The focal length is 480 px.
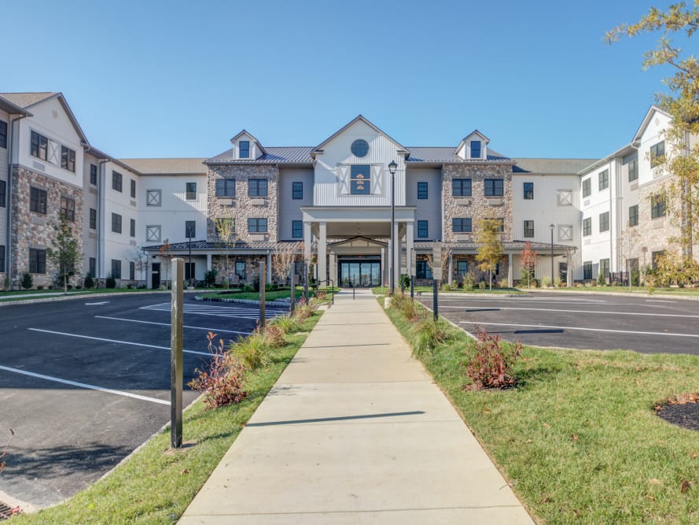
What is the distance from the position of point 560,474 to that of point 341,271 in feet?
136

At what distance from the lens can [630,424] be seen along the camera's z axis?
4605 mm

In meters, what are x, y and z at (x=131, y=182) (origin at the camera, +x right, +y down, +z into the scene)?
(-19.52, -7.20, 43.98)

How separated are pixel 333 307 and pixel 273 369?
11.5 m

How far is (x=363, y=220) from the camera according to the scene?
29846 millimetres

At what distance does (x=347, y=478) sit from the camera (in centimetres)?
381

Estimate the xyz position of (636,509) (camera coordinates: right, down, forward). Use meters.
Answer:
(1.86, 1.60, 3.09)

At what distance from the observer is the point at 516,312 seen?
16.2m

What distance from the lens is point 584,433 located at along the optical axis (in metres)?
4.43

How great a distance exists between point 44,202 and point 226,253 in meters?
12.7

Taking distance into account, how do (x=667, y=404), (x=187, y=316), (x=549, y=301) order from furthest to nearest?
(x=549, y=301)
(x=187, y=316)
(x=667, y=404)

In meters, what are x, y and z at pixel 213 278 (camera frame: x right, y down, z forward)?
(-10.99, 1.27, 39.48)

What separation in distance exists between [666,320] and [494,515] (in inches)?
511

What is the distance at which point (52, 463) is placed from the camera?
4.59m

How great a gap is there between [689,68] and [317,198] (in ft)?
107

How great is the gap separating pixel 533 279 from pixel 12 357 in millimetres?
36204

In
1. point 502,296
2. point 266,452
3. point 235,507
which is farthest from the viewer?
point 502,296

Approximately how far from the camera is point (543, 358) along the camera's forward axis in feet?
24.1

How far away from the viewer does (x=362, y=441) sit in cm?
460

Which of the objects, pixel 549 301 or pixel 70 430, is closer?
pixel 70 430

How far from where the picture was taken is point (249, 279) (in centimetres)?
4117

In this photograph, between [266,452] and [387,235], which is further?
[387,235]
